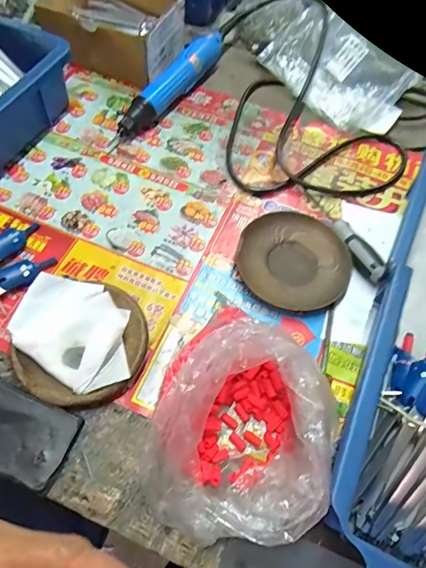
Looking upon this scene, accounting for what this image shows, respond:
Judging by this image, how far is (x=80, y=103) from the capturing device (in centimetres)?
50.1

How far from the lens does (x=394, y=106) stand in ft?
1.66

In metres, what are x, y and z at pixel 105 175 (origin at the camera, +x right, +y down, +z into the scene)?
(-0.126, -0.127, 0.450)

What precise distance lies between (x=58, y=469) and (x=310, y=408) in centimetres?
20.1

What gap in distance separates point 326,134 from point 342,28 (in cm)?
13.6

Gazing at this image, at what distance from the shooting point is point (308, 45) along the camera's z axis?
511 millimetres

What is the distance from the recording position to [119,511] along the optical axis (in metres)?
0.29

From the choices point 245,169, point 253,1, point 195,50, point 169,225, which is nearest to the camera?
point 169,225

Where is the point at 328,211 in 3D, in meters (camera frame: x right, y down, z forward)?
(0.133, -0.084, 0.442)

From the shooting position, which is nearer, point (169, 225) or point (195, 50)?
point (169, 225)

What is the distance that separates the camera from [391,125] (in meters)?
0.50

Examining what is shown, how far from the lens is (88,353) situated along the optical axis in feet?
1.04

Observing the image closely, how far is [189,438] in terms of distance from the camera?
277 mm

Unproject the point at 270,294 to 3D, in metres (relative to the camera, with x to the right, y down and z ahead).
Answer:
(0.058, 0.010, 0.385)

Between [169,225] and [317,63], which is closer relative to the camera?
[169,225]

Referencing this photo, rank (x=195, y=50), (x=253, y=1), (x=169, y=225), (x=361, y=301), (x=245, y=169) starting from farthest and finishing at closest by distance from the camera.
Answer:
(x=253, y=1) → (x=195, y=50) → (x=245, y=169) → (x=169, y=225) → (x=361, y=301)

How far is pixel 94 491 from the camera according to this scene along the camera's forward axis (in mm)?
298

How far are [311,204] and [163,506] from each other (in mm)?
340

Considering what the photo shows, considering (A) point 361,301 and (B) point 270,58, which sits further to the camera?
(B) point 270,58

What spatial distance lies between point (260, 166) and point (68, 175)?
0.751 feet

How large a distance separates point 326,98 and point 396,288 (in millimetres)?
332

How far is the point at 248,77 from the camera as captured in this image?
556 mm

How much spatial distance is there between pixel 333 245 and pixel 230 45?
39.7cm
